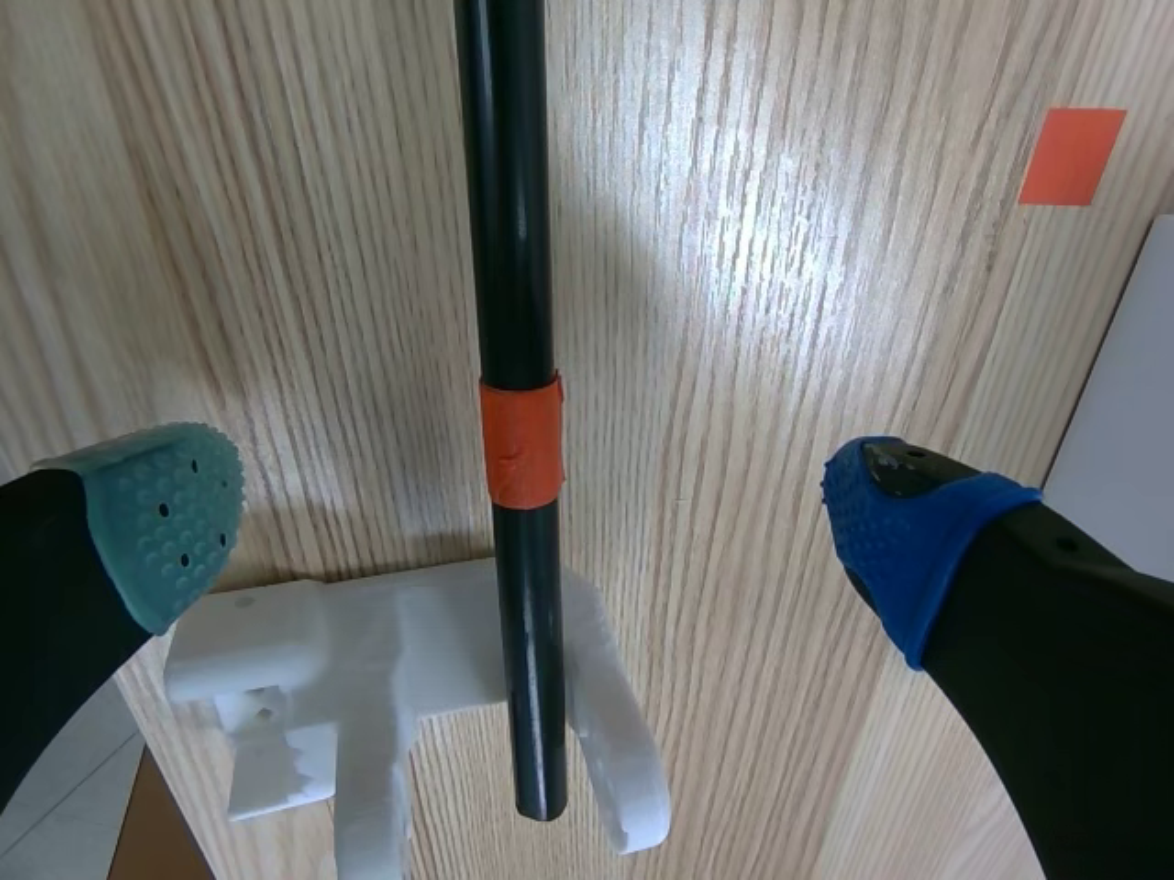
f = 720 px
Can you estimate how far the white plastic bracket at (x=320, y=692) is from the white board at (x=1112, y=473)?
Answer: 7.4 inches.
